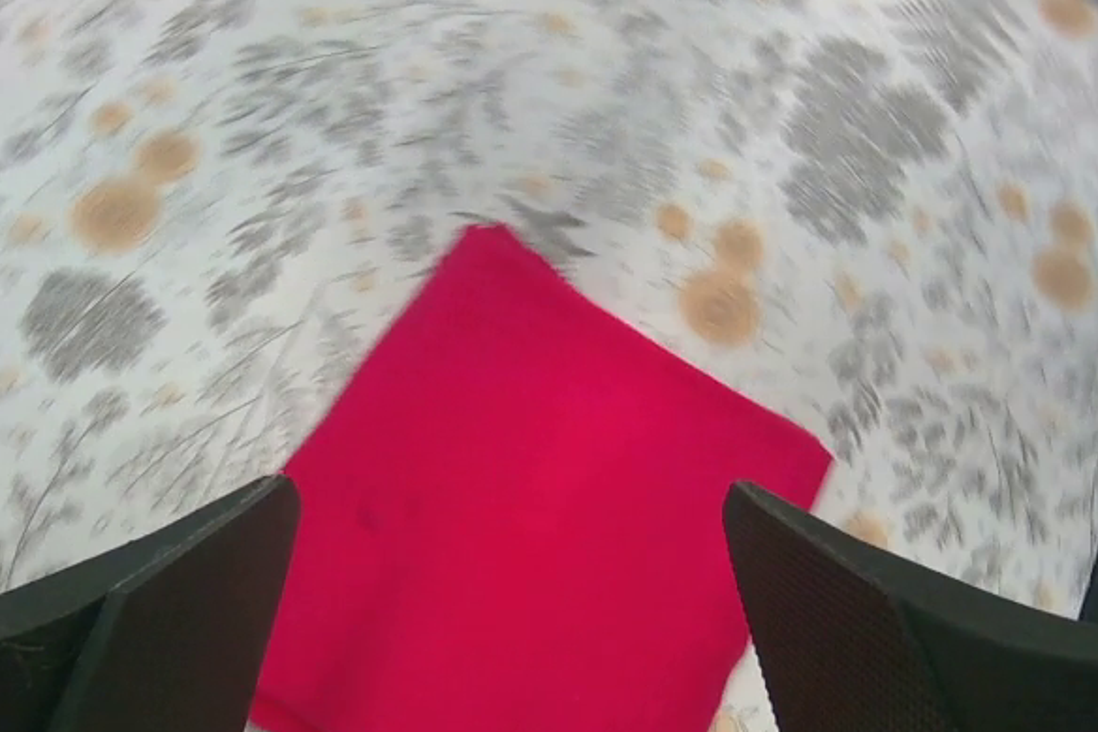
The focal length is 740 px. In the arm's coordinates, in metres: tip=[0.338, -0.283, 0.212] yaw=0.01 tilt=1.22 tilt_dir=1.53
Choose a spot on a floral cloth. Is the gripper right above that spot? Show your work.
Floral cloth: pixel (833, 168)
Going straight down, the gripper lands at: (442, 586)
Offset right in the image ≈ 0.222 m
Offset up in the image ≈ 0.248 m
Image right, in the arm's axes = (cos(yaw), sin(yaw)) = (cos(0.01), sin(0.01)) = (1.000, 0.010)
Image up, in the arm's axes = (-sin(yaw), cos(yaw)) = (-0.010, 1.000)
Move = offset right * image right + offset up * image up = 0.222 * (1.000, 0.010) + 0.248 * (-0.010, 1.000) = (0.220, 0.250) m
Goal = tip + move = (0.338, -0.283) + (0.220, 0.250) = (0.558, -0.033) m
Length of the move = sqrt(0.220^2 + 0.250^2) = 0.333 m
Lined up (within 0.02 m)? 0.333 >= 0.02, so no
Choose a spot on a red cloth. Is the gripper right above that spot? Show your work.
Red cloth: pixel (508, 642)
Going straight down, the gripper lands at: (442, 586)
Offset right in the image ≈ 0.029 m
Offset up in the image ≈ -0.023 m
Image right, in the arm's axes = (cos(yaw), sin(yaw)) = (cos(0.01), sin(0.01)) = (1.000, 0.010)
Image up, in the arm's axes = (-sin(yaw), cos(yaw)) = (-0.010, 1.000)
Move = offset right * image right + offset up * image up = 0.029 * (1.000, 0.010) + (-0.023) * (-0.010, 1.000) = (0.029, -0.023) m
Goal = tip + move = (0.338, -0.283) + (0.029, -0.023) = (0.367, -0.306) m
Length of the move = sqrt(0.029^2 + (-0.023)^2) = 0.037 m
Lined up (within 0.02 m)? 0.037 >= 0.02, so no
